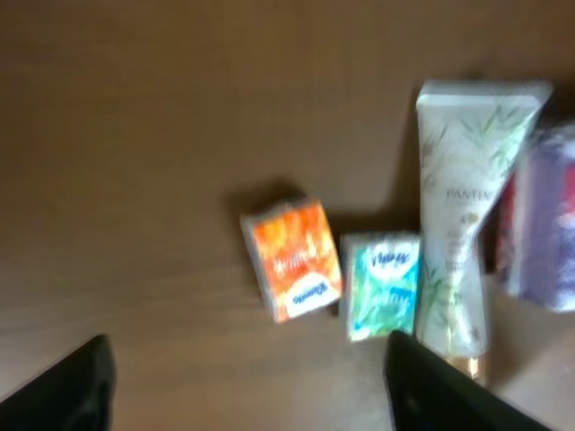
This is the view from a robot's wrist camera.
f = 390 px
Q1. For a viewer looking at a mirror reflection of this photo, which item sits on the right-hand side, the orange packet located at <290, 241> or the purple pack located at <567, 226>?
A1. the orange packet

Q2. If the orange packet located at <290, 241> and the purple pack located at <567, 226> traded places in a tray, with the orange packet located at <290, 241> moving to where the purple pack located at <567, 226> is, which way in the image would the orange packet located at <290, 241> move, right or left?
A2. right

